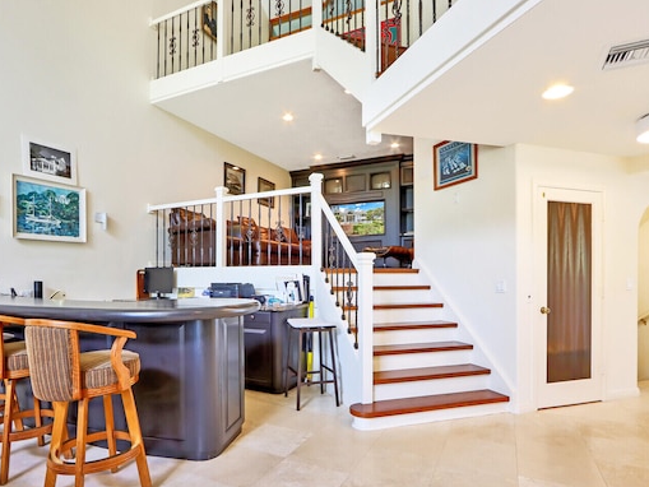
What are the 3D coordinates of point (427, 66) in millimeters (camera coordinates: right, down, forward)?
(628, -1083, 2517)

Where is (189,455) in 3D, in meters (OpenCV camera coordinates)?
(-0.84, 1.32, 2.30)

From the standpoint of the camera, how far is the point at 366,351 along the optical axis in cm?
316

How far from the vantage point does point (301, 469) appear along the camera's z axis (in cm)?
226

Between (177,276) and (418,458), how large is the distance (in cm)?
376

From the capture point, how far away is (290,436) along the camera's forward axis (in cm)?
275

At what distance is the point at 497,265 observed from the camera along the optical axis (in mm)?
3744

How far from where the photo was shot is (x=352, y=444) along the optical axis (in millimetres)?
2664

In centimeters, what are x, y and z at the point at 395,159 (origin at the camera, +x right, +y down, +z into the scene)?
(136, -160, 777)

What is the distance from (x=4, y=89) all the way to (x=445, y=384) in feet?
16.7

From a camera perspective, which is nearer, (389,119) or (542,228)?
(389,119)

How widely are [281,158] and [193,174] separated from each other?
232 centimetres

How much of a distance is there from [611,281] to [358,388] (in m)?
2.75

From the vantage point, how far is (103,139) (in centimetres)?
472

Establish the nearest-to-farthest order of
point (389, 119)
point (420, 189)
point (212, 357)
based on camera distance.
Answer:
point (212, 357) → point (389, 119) → point (420, 189)

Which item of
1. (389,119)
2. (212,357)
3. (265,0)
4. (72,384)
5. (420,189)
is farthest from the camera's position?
(265,0)

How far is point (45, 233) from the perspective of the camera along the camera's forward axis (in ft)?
13.1

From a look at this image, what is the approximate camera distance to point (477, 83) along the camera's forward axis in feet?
8.23

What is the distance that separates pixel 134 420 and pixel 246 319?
1.94m

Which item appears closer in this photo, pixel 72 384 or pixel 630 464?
pixel 72 384

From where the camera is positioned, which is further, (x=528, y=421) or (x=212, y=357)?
(x=528, y=421)

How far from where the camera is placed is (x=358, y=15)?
673 centimetres

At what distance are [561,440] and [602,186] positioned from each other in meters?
2.47
